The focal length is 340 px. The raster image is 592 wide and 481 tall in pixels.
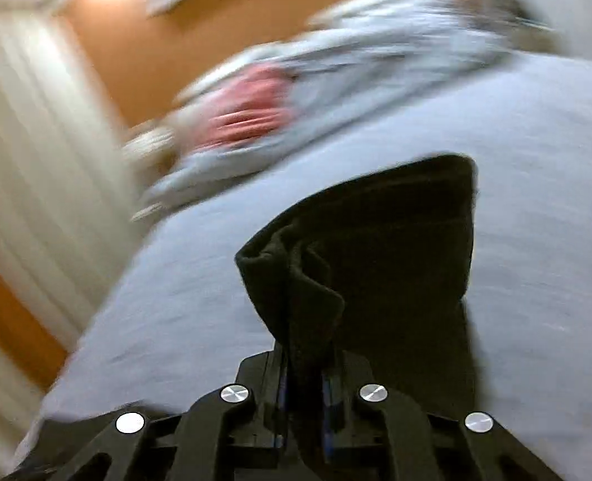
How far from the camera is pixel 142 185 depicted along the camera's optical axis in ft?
7.638

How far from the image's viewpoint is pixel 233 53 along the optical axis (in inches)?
72.58

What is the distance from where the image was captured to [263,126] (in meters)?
1.238

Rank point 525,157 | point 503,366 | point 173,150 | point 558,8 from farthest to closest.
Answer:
point 173,150
point 558,8
point 525,157
point 503,366

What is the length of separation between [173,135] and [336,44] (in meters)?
1.124

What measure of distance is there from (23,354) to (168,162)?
151.8 cm

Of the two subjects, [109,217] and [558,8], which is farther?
[109,217]

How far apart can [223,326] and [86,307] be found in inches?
55.02

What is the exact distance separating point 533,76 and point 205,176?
3.866 ft

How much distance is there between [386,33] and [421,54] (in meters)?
0.186

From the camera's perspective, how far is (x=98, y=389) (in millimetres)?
561

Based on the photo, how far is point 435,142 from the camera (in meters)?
0.682

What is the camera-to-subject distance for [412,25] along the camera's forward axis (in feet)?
3.868

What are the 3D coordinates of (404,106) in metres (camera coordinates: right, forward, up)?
(0.344, 1.005, 0.430)

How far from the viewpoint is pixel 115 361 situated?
24.38 inches

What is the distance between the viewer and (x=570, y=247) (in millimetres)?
294

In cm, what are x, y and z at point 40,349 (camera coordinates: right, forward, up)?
(-117.9, 120.4, -49.6)

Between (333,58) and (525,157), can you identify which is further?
(333,58)

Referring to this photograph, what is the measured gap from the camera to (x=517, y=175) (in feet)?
1.462

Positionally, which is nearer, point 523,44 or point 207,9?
point 523,44

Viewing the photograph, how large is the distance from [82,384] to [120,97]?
210.3 centimetres

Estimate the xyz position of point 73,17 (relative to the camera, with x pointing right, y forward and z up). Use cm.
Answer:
(-164.2, 171.1, 161.6)

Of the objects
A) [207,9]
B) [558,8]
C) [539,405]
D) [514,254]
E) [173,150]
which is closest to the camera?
[539,405]
